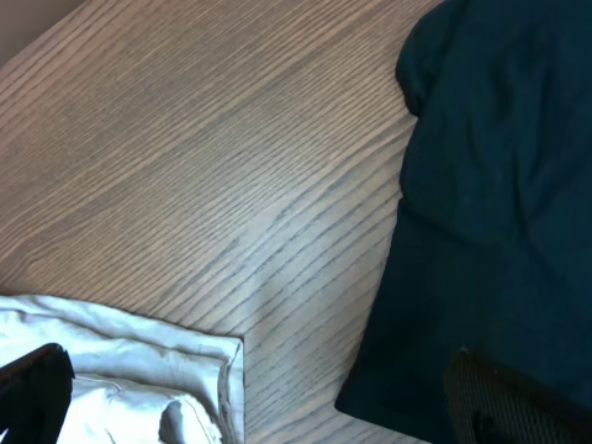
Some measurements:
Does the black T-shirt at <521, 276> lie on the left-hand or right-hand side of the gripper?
Right
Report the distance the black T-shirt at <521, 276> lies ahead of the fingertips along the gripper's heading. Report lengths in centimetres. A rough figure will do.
15 cm
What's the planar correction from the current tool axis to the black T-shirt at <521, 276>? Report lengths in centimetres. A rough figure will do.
17 cm to the right / 7 cm down
